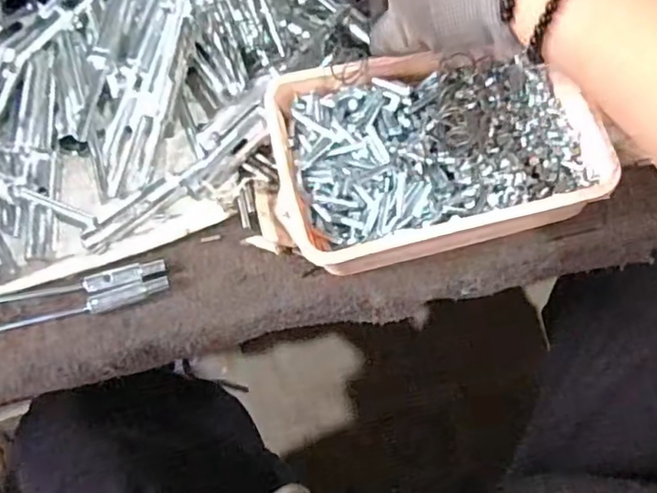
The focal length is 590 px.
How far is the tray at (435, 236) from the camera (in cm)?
38.9
